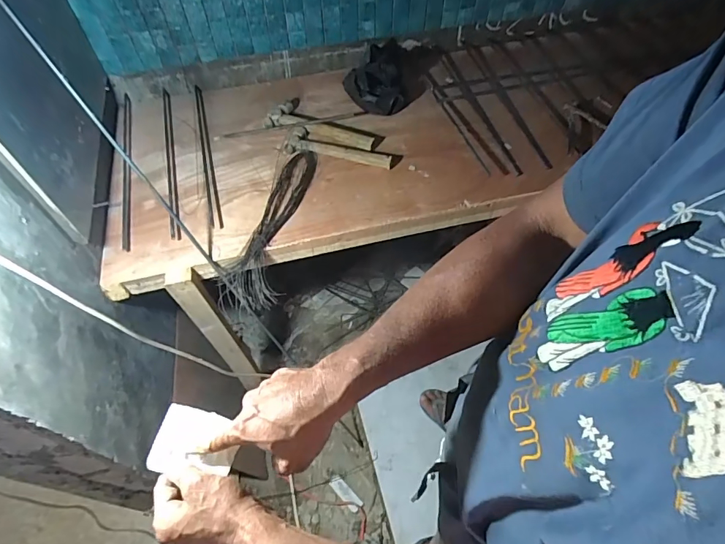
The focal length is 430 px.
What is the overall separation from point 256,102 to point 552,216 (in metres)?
1.167

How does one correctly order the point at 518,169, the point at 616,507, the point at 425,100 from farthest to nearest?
the point at 425,100
the point at 518,169
the point at 616,507

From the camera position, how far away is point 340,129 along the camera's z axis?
3.757ft

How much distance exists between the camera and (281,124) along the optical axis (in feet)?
3.835

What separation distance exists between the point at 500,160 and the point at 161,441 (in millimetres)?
942

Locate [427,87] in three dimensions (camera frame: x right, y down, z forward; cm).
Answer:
(19.1, -54.4, 126.1)

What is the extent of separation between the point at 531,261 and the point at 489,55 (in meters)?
1.281

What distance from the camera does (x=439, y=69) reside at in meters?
1.333

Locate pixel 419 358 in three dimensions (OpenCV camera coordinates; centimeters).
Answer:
(5.3, 8.0, 39.5)

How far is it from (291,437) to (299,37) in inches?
49.96

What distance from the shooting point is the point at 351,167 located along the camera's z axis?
3.533 feet

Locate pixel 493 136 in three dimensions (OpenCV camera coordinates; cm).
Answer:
(33.8, -34.9, 110.3)

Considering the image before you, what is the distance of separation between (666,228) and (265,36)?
4.366ft

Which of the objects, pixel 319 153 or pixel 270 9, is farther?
pixel 270 9

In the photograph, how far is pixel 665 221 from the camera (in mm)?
229

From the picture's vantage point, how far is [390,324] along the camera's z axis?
0.392 m

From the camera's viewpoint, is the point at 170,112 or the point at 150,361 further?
the point at 170,112

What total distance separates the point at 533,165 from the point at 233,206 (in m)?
0.733

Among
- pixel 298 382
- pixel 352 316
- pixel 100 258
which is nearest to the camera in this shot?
pixel 298 382

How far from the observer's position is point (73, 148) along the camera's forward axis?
2.936ft

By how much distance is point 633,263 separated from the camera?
0.239m

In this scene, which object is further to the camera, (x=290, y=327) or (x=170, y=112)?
(x=290, y=327)

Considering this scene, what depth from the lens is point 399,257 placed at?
1.789 meters
